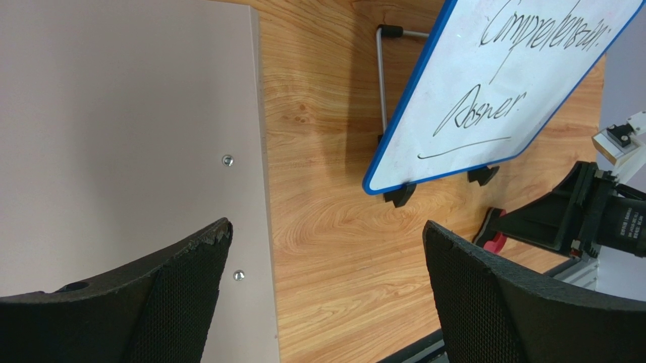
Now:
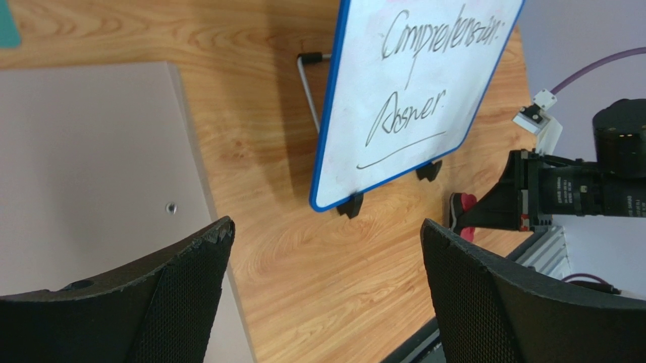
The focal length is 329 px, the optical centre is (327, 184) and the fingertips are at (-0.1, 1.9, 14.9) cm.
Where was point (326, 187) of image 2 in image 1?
[383, 170]
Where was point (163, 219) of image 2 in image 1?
[217, 172]
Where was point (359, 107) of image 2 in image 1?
[440, 93]
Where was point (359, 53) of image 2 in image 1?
[459, 34]
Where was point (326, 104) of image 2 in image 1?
[410, 83]
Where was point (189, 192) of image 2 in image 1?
[247, 148]
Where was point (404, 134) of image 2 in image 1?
[472, 132]
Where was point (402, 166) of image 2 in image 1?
[459, 164]
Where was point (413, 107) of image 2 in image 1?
[489, 104]
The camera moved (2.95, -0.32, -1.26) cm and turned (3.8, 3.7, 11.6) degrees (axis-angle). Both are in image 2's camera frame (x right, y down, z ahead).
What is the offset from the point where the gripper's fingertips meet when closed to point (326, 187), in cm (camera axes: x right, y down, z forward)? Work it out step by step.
Match in image 1: (383, 170)
Lens distortion: small
Corrected for the turn = (383, 170) rotated by (-3.8, -3.7, -11.6) degrees = (360, 183)
Shift in x = 360 - 326 = 34 px
Pixels from centre = 360 - 327 = 33 px
Depth = (focal length * move right - pixels from centre * move ahead) / shift = (329 * 2.95 - 33 * (-1.26)) / 34 = (970.55 - (-41.58)) / 34 = 1012.13 / 34 = 29.8 cm
Right of the camera = (x - centre x) * depth / focal length = (326 - 327) * 29.8 / 329 = -0.1 cm
Down from the camera = (y - centre y) * depth / focal length = (187 - 184) * 29.8 / 329 = 0.3 cm
Offset = (right, down, depth) - fingertips = (-0.1, 0.3, 29.8) - (-0.1, 1.9, 14.9) = (0.0, -1.6, 14.9) cm
Would closing now pinch that exact spot? no
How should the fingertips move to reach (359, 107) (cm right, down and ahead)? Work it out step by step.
Match in image 1: (440, 93)
Lens distortion: small
Corrected for the turn = (440, 93) rotated by (-3.8, -3.7, -11.6) degrees = (398, 99)
Shift in x = 398 - 359 = 39 px
Pixels from centre = 398 - 327 = 71 px
Depth = (focal length * move right - pixels from centre * move ahead) / shift = (329 * 2.95 - 71 * (-1.26)) / 39 = (970.55 - (-89.46)) / 39 = 1060.01 / 39 = 27.2 cm
Right of the camera = (x - centre x) * depth / focal length = (359 - 327) * 27.2 / 329 = 2.6 cm
Down from the camera = (y - centre y) * depth / focal length = (107 - 184) * 27.2 / 329 = -6.4 cm
Offset = (right, down, depth) - fingertips = (2.6, -6.4, 27.2) - (-0.1, 1.9, 14.9) = (2.7, -8.3, 12.3) cm
Would closing now pinch that exact spot? no
